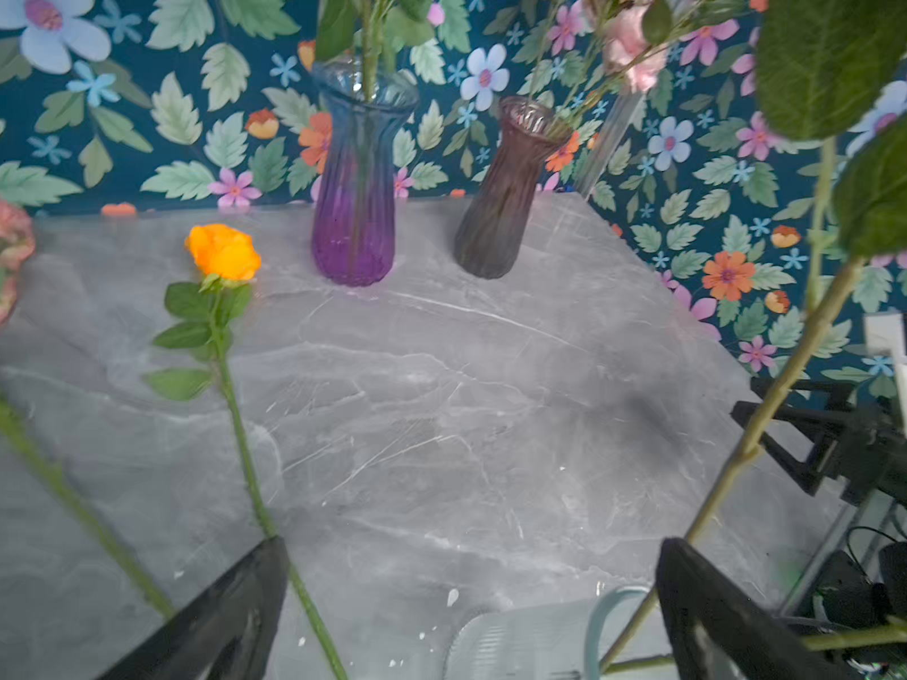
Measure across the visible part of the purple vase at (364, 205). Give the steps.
Real size ≈ 20.8 cm
Edges: (364, 285), (365, 102)
Size in the image = √((365 − 364)² + (285 − 102)²) = 183 px
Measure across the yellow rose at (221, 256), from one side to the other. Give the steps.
Real size ≈ 5.3 cm
Edges: (218, 275), (228, 227)
Size in the image = √((228 − 218)² + (275 − 227)²) = 49 px
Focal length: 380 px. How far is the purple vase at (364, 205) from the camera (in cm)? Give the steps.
Depth = focal length × real size / size in the image = 380 × 20.8 / 183 = 43.2 cm
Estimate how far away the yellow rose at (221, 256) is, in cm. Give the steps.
Depth = focal length × real size / size in the image = 380 × 5.3 / 49 = 41.1 cm
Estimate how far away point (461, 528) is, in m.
0.367
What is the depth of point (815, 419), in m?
0.297
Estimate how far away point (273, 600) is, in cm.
8.7
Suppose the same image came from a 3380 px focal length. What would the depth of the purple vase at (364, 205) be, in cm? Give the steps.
Depth = focal length × real size / size in the image = 3380 × 20.8 / 183 = 384.2 cm
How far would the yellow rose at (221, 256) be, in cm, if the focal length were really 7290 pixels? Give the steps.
Depth = focal length × real size / size in the image = 7290 × 5.3 / 49 = 788.5 cm
